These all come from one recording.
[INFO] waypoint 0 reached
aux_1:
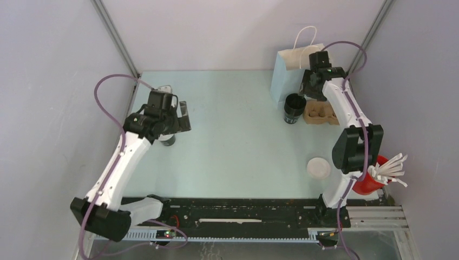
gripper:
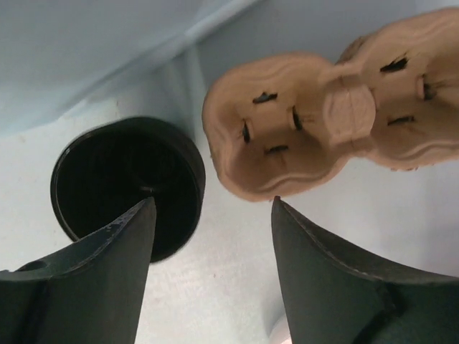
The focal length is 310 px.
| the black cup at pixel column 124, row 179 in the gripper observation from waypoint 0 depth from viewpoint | 25.6 cm |
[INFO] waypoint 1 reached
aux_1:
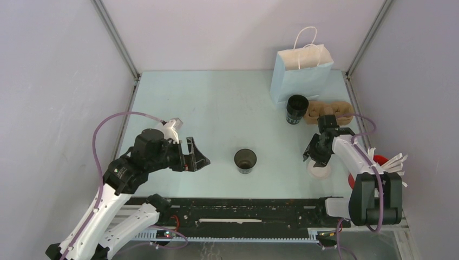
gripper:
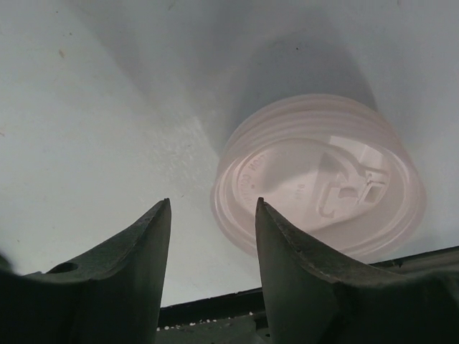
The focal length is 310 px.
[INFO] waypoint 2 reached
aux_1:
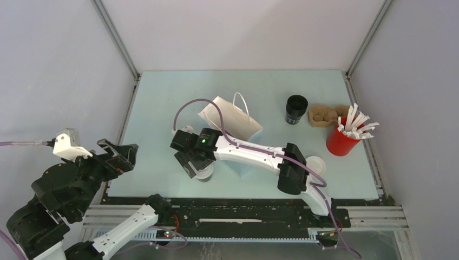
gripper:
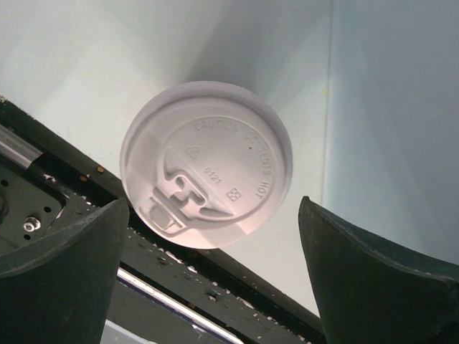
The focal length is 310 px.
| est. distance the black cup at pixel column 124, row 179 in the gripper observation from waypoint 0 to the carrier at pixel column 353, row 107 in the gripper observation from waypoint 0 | 18.7 cm |
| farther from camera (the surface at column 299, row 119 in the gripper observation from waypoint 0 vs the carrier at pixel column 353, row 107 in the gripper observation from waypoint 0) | the surface at column 299, row 119 in the gripper observation from waypoint 0 |
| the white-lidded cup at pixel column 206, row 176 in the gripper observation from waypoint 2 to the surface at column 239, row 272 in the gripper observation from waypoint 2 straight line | 19.8 cm |
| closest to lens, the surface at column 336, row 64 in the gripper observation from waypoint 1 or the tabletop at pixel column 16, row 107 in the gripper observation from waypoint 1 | the surface at column 336, row 64 in the gripper observation from waypoint 1 |
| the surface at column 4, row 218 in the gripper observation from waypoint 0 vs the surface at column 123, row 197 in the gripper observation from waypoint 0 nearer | the surface at column 123, row 197 in the gripper observation from waypoint 0 |
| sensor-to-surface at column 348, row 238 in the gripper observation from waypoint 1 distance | 17.0 cm |
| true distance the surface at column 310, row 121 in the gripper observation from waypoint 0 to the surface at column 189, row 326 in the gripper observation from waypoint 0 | 27.9 cm |
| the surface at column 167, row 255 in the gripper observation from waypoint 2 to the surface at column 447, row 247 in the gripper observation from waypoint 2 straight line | 27.8 cm |
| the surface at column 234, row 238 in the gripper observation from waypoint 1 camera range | 17.2 cm |
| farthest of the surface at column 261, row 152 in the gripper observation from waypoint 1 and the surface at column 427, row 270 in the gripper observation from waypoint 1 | the surface at column 427, row 270 in the gripper observation from waypoint 1 |
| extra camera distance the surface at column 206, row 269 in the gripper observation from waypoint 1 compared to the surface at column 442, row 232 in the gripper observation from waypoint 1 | 4.9 cm |
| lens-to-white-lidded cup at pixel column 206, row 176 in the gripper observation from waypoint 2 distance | 15.3 cm |
